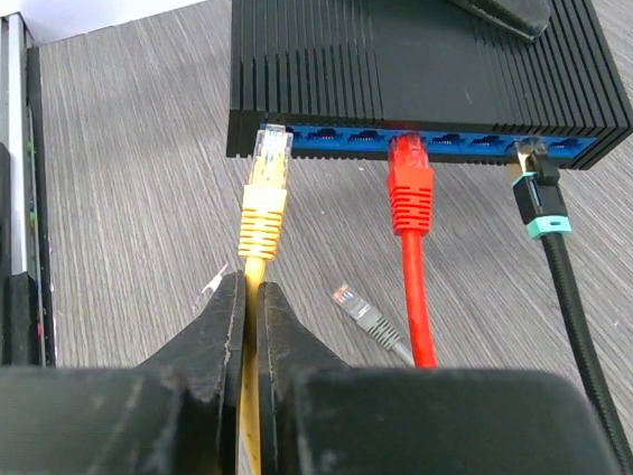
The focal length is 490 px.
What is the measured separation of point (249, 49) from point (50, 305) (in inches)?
8.42

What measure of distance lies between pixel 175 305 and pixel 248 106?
163 mm

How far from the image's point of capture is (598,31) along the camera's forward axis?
0.624ft

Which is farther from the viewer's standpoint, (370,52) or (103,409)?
(370,52)

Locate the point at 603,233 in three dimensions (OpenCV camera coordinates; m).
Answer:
(0.167, -0.002, 0.304)

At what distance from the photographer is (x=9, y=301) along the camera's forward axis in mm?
274

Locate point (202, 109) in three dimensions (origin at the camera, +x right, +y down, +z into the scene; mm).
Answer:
(-92, -103, 380)

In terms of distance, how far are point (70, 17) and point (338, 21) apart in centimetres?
46.1

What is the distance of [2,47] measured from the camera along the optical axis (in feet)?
1.474

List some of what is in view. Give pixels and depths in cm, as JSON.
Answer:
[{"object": "network switch", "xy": [422, 44], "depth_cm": 17.5}]

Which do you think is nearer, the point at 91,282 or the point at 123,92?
the point at 91,282

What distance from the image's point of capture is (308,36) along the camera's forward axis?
0.168m

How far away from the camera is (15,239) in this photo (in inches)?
12.07

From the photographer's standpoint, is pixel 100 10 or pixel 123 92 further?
pixel 100 10

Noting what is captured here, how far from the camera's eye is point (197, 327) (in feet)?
0.328

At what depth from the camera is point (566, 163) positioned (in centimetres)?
19.1

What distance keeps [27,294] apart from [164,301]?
0.088 m

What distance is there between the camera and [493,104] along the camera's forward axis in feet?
0.560
